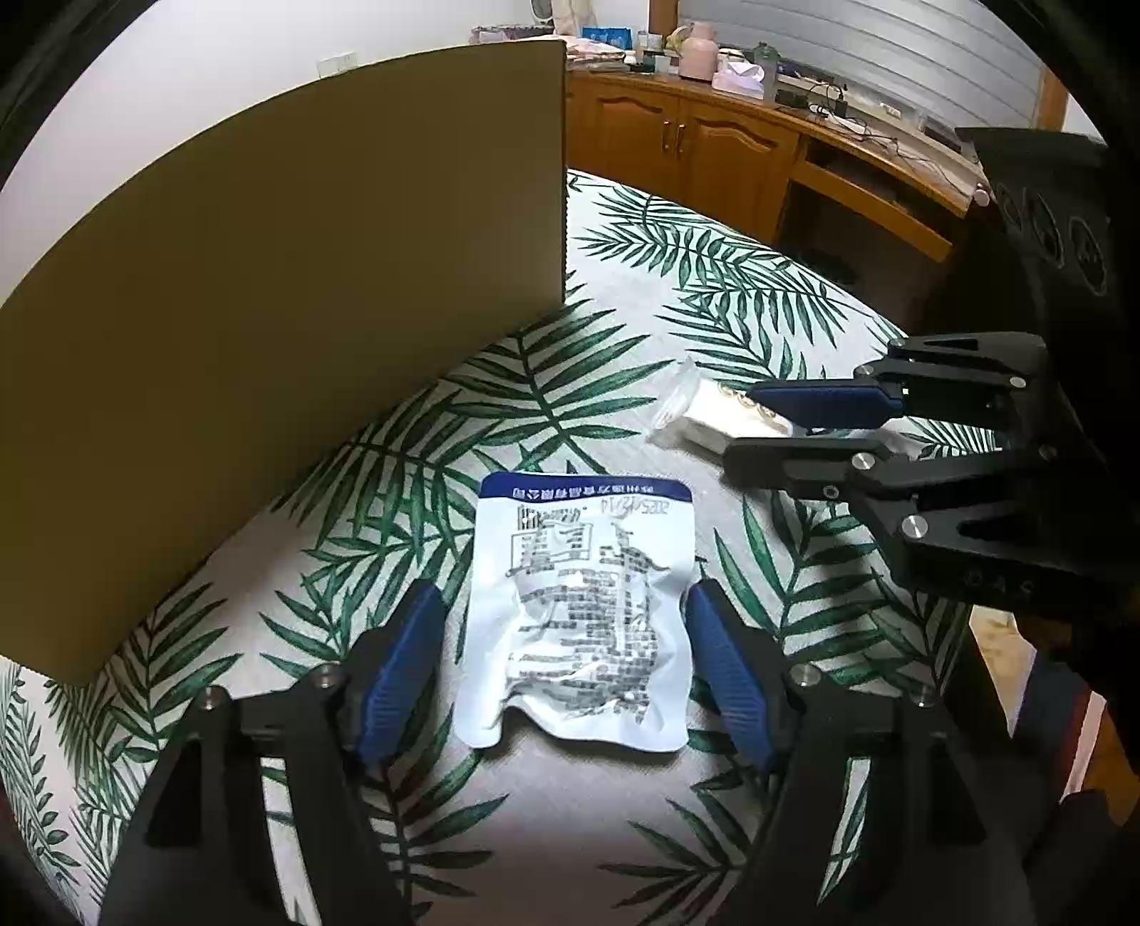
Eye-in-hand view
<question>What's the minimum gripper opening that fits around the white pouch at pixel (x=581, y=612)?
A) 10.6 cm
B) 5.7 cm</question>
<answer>B)</answer>
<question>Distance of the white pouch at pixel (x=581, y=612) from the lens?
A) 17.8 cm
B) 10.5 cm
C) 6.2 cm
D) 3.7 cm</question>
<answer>B)</answer>
